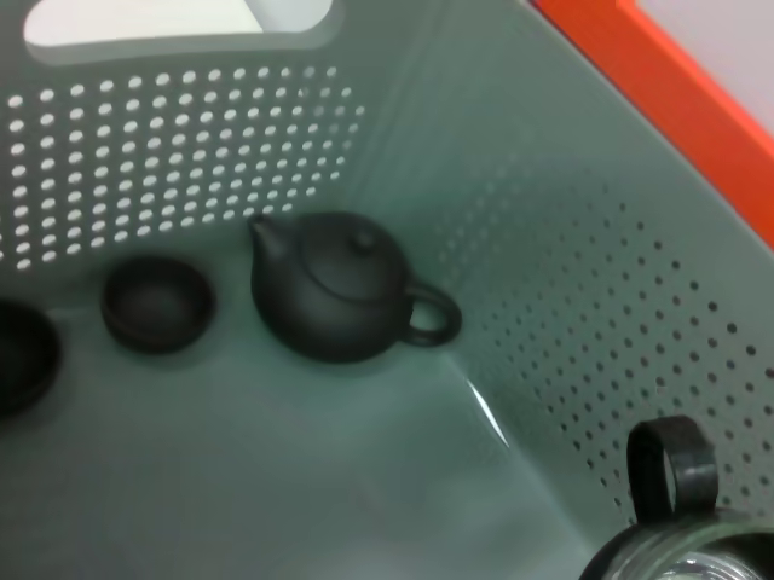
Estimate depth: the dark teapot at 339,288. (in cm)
32.8 cm
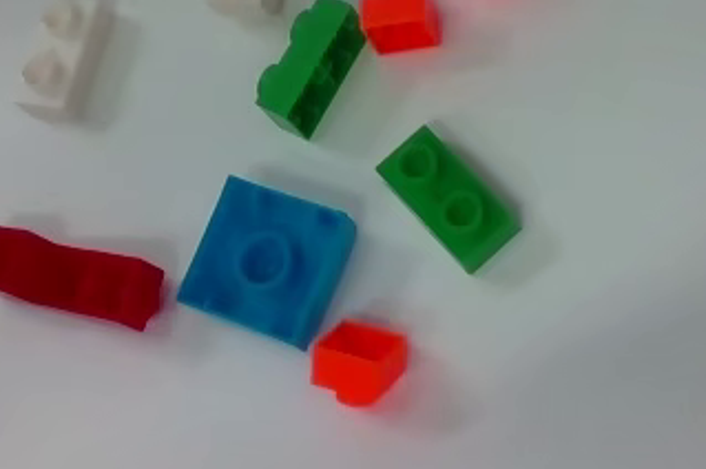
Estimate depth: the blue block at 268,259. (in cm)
30.0 cm
